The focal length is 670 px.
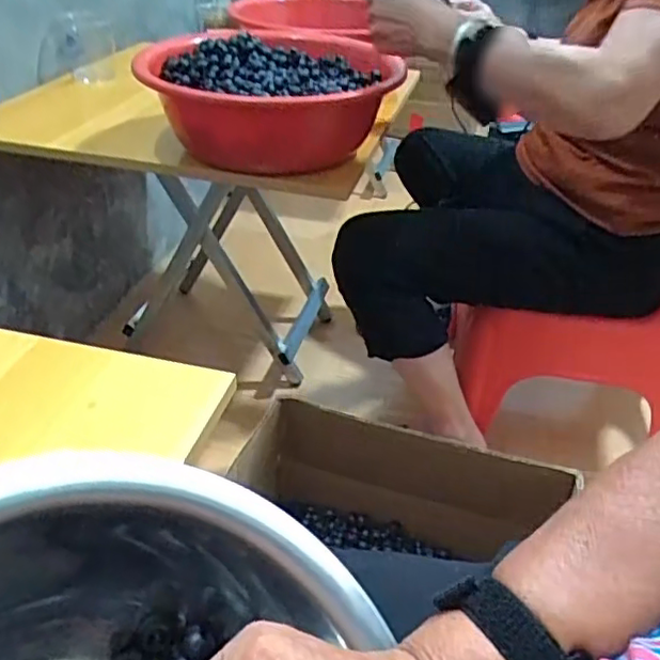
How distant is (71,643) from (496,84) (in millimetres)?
705

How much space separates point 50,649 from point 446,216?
0.717 meters

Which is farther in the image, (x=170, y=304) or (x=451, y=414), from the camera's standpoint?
(x=170, y=304)

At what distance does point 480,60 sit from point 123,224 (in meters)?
0.898

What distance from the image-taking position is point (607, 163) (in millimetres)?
829

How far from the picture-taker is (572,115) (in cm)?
68.5

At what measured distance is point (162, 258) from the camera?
1621mm

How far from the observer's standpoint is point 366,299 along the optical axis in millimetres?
938

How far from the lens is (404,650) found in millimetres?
276

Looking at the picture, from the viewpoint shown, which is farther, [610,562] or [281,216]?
[281,216]

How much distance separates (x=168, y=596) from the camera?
346 millimetres

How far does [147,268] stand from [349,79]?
0.778m

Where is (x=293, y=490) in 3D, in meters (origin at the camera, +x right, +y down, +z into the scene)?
(-0.049, 0.214, 0.887)

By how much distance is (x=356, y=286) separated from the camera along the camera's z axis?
0.933 metres

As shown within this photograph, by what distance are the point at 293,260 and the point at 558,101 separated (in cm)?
76.6

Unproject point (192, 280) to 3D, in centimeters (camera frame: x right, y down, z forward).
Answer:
(-30.7, -11.1, 148.9)

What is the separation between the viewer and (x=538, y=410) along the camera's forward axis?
1206 millimetres

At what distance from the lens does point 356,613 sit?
1.125 feet

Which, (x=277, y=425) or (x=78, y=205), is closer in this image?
(x=277, y=425)

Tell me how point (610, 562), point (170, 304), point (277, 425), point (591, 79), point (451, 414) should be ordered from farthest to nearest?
point (170, 304) > point (451, 414) > point (277, 425) > point (591, 79) > point (610, 562)

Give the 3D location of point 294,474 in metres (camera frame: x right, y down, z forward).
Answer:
(-0.047, 0.190, 0.872)

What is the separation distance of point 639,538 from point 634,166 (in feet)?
2.139

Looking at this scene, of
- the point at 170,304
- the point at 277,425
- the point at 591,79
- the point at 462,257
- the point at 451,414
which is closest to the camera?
the point at 591,79
